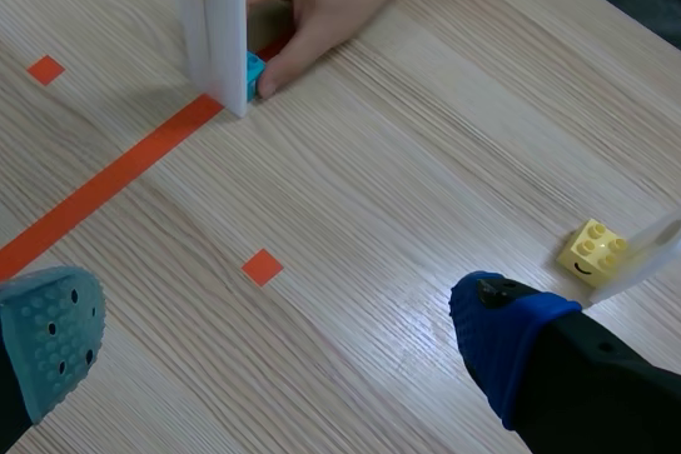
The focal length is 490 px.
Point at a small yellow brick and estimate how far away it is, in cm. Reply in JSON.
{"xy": [592, 254], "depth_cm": 33.5}
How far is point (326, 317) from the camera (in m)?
0.315
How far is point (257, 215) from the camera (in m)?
0.333
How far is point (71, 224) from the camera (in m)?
0.315
